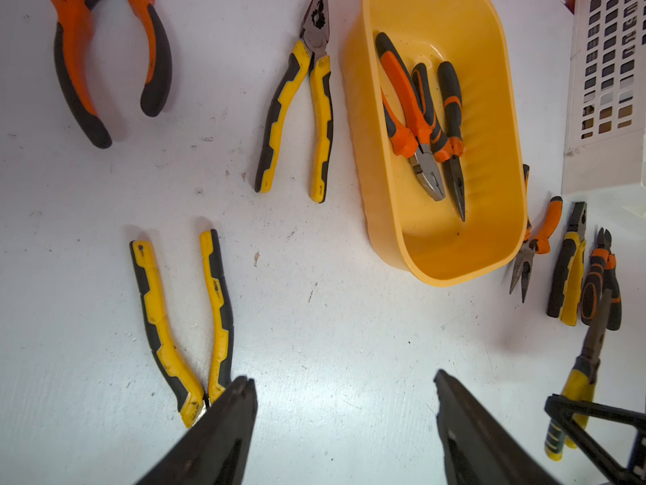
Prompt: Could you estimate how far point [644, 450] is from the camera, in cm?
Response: Point [644, 450] sits about 20.2 cm away.

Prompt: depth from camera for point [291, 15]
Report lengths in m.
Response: The camera is 0.239 m from point [291, 15].

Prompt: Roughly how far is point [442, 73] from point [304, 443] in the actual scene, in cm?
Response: I get 37.1 cm.

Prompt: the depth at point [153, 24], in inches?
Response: Looks like 7.2 in.

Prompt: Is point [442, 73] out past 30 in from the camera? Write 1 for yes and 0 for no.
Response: 0

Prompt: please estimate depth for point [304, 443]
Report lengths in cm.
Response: Looks like 24.0 cm.

